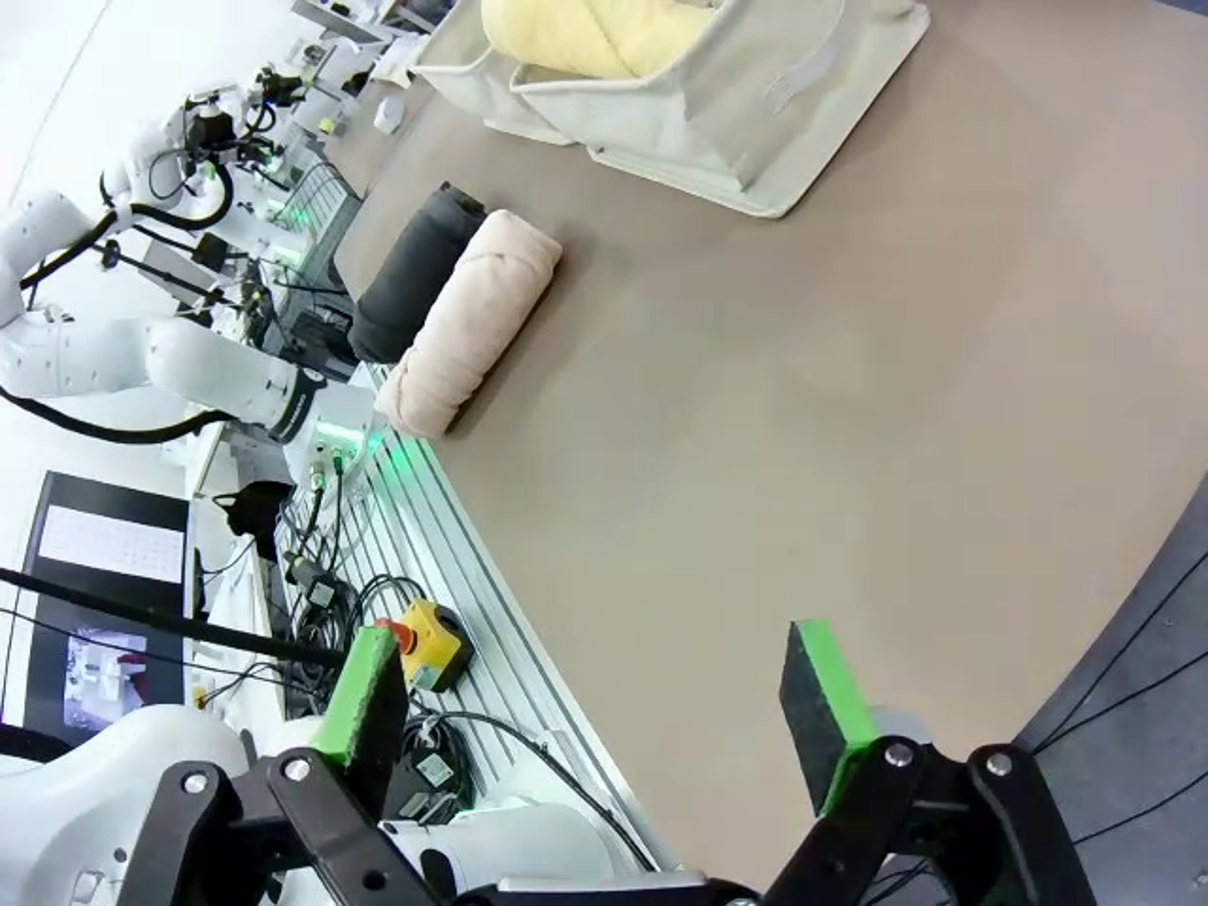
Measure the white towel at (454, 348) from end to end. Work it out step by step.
Physical span ~ 21.4 cm
Endpoints: (402, 432), (531, 227)
Span in the image = sqrt((531 - 402)**2 + (432 - 227)**2) = 242 px
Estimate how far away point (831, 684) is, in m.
0.11
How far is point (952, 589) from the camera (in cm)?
28.8
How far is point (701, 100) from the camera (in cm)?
35.2
